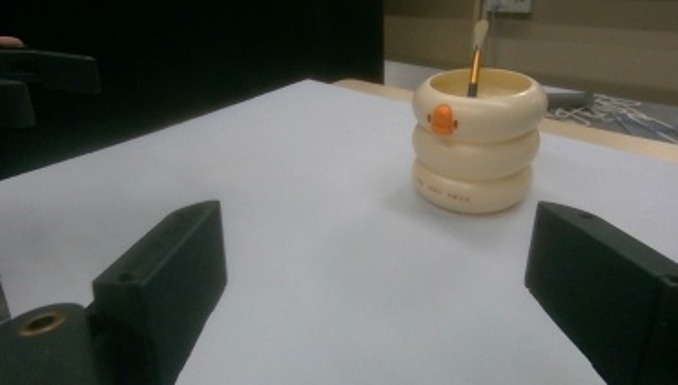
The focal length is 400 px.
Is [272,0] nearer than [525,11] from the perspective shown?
Yes

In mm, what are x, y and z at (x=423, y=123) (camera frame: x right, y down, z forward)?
(67, -55, 314)

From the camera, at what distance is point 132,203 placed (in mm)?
393

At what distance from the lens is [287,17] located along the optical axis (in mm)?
1326

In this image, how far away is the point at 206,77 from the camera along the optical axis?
113.5 centimetres

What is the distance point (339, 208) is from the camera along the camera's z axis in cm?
35.8

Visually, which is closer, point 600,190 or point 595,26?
point 600,190

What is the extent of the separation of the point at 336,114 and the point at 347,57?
42.99 inches

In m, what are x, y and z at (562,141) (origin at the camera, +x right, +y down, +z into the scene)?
(0.246, -0.056, 0.434)

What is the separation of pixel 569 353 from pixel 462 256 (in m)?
0.093

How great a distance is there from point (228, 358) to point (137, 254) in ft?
0.638

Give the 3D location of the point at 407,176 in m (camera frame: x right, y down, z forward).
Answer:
(0.069, -0.016, 0.399)

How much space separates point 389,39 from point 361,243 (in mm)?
1874

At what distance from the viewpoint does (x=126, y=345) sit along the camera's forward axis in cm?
6.1

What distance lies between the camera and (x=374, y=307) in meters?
0.257

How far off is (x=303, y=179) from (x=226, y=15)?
929mm

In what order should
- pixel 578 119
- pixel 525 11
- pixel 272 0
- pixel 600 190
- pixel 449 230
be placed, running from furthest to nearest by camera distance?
1. pixel 578 119
2. pixel 525 11
3. pixel 272 0
4. pixel 600 190
5. pixel 449 230

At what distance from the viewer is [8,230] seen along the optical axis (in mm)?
366

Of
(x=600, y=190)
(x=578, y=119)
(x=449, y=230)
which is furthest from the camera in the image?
(x=578, y=119)

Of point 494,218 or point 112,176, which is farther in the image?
point 112,176

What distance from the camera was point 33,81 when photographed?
0.909 feet

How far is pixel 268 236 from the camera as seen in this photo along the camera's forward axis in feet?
1.086

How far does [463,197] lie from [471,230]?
0.088 feet
